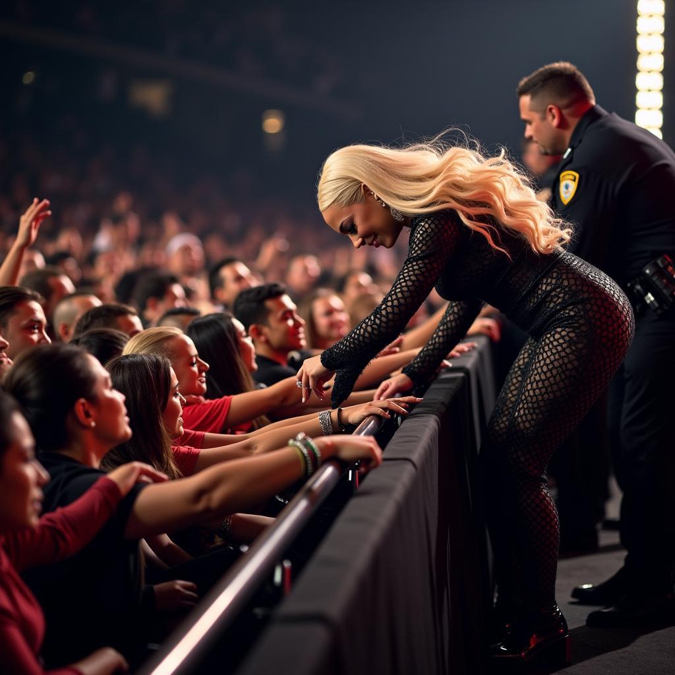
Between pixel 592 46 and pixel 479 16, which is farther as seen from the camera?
pixel 479 16

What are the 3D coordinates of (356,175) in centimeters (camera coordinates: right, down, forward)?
(6, -47, 264)

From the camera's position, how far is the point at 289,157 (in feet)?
57.3

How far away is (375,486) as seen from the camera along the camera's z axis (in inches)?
67.0

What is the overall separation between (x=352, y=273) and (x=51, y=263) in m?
2.32

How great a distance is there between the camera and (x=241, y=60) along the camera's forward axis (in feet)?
54.7

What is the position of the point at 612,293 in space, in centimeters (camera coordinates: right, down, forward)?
(77, -13, 257)

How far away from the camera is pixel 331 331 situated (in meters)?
5.04

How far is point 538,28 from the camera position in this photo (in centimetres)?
1380

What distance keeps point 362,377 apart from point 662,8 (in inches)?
176

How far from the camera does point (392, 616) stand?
1479 millimetres

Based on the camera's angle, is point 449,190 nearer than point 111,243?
Yes

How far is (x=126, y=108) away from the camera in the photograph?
1589 cm

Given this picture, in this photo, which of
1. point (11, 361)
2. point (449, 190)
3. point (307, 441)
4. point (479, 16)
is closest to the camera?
point (307, 441)

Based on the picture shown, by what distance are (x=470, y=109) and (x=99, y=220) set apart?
668cm

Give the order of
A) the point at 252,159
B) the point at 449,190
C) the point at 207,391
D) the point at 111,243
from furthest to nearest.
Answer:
the point at 252,159
the point at 111,243
the point at 207,391
the point at 449,190

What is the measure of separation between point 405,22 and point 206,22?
352 cm

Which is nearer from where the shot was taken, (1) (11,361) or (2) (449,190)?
(2) (449,190)

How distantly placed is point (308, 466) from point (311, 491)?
0.73 ft

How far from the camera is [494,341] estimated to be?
17.6 feet

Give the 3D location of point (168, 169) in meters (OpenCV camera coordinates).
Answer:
(-2.97, -2.95, 16.08)

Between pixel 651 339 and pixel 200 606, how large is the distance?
228 cm

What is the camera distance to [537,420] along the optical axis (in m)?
2.54
